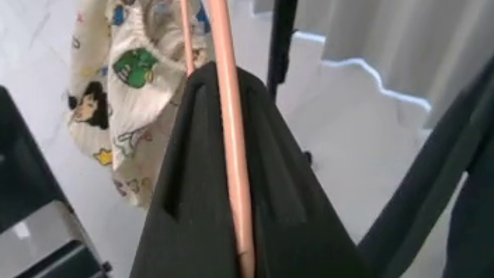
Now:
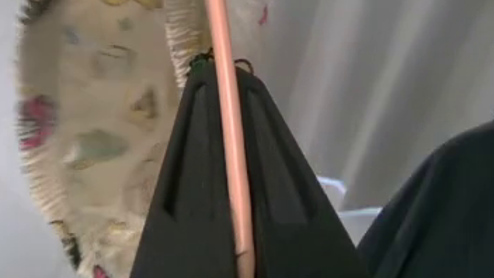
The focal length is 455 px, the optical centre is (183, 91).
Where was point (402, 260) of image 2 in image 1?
[474, 144]
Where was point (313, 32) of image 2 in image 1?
out of view
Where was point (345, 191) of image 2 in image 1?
[430, 111]
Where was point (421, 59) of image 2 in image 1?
out of view
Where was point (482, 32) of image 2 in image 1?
out of view
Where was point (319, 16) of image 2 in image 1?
out of view
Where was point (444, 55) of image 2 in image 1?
out of view
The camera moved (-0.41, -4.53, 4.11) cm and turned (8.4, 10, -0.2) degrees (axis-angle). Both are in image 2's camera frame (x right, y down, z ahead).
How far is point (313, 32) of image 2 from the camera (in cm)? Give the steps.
Same point in image 1: out of view, so can't triangulate
Depth by eye ≈ 136.1 cm
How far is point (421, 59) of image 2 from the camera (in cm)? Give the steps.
Same point in image 1: out of view, so can't triangulate
Depth by eye ≈ 113.1 cm
